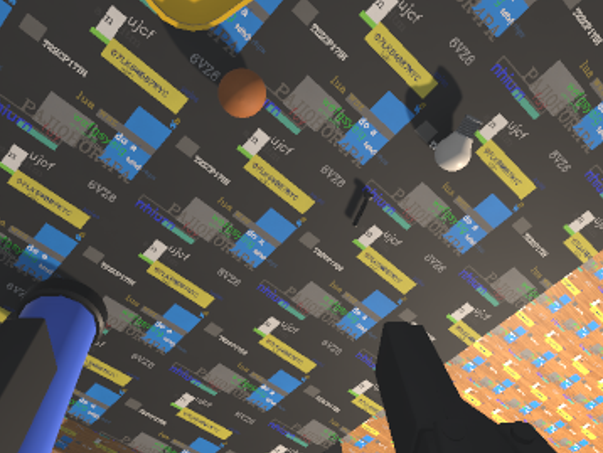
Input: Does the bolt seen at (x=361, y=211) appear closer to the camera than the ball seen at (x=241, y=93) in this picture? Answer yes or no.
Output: no
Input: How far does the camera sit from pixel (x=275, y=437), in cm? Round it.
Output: 64 centimeters
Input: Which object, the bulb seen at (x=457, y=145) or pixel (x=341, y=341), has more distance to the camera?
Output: pixel (x=341, y=341)
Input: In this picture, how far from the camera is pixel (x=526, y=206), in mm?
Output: 499 millimeters
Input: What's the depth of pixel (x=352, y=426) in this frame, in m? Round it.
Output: 0.65 meters
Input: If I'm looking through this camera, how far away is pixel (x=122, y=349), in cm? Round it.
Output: 54 centimeters
